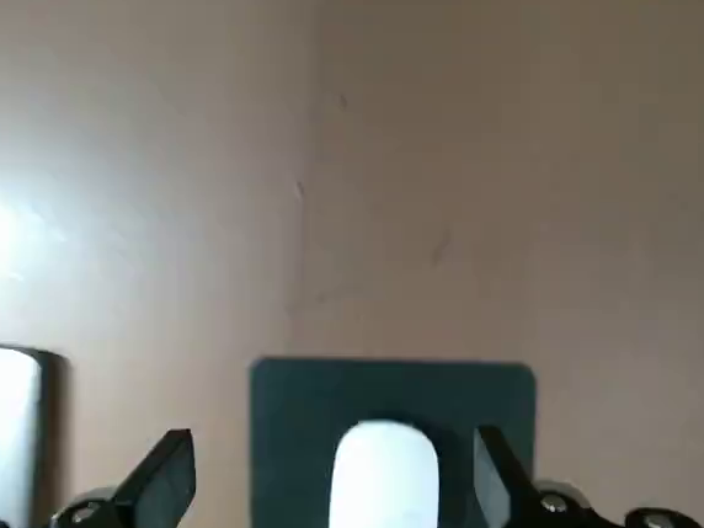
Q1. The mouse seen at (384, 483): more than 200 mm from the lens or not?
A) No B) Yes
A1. B

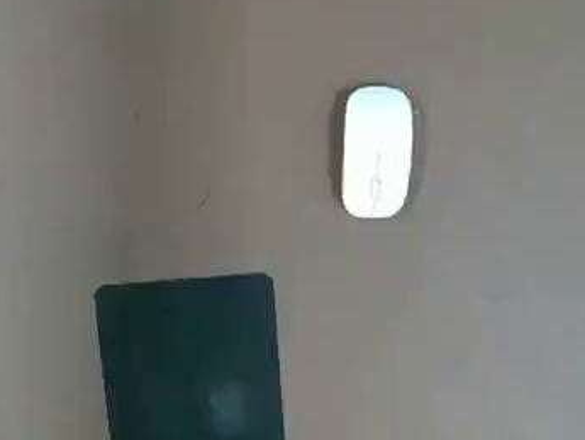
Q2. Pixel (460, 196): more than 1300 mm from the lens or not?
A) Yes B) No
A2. B

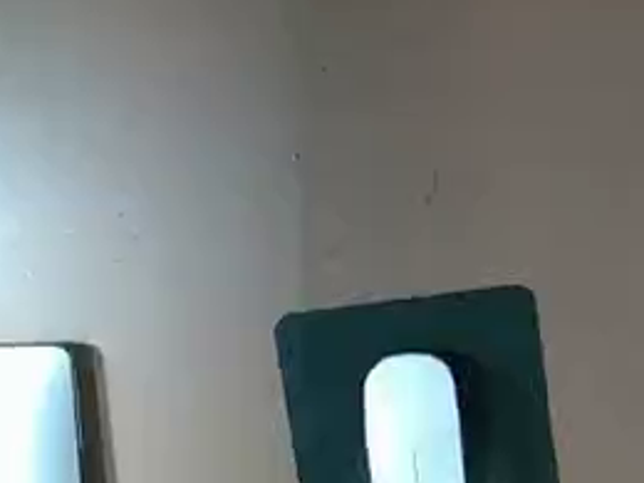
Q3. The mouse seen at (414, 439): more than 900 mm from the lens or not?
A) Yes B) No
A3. B

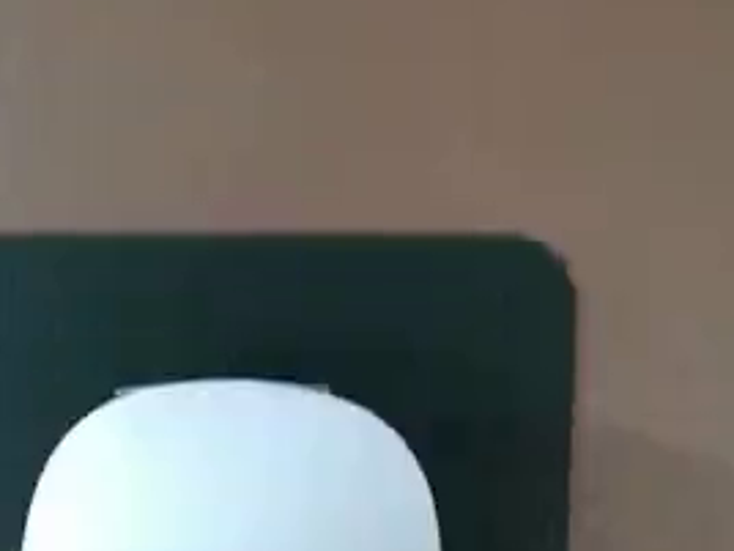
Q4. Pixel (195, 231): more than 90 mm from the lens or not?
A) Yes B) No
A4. A

